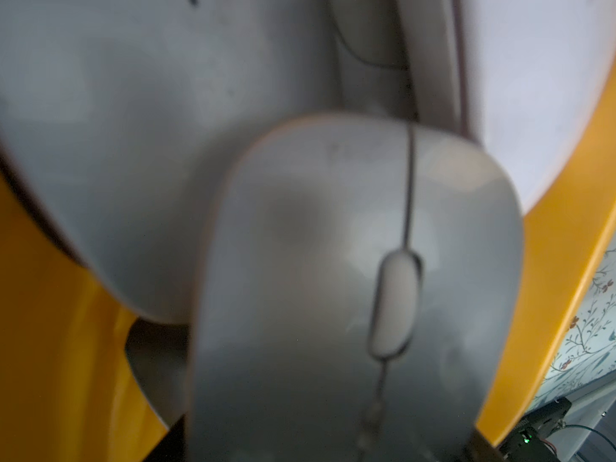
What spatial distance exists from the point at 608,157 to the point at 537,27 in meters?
0.04

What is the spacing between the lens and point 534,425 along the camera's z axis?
33.3 centimetres

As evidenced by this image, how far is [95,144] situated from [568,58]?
0.262 feet

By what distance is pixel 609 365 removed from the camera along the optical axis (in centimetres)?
36.3

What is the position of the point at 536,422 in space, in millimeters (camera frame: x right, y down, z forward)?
(277, 217, 332)

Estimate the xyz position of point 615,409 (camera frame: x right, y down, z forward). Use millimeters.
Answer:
(537, 291, 473)

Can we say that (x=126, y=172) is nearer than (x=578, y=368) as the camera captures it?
Yes

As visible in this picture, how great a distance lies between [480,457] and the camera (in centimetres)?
6.0

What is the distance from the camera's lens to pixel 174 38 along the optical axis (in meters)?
0.04

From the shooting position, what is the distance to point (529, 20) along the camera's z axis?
0.143 ft

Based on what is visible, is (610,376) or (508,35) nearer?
(508,35)

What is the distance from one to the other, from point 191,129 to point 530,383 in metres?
0.14

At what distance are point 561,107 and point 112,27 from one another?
0.256ft

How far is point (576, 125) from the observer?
6.0 centimetres

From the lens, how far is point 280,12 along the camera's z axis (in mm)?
48

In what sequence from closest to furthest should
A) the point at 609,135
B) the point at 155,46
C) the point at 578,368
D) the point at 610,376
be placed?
the point at 155,46 → the point at 609,135 → the point at 578,368 → the point at 610,376

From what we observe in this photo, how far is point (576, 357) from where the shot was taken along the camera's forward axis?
30.7 centimetres
